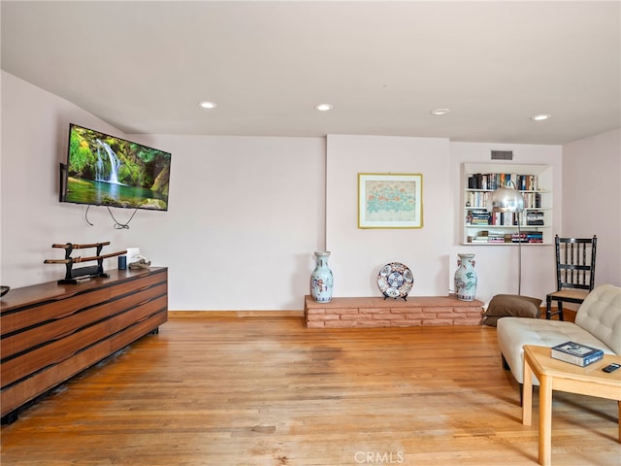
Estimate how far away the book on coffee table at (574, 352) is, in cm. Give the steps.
Opposite edges: (552, 347), (598, 360)
Real size ≈ 28.5 cm
Size in pixels = √((598 - 552)² + (360 - 347)²) = 48 px
Focal length ≈ 310 px
Depth = focal length × real size / size in pixels = 310 × 28.5 / 48 = 184.1 cm
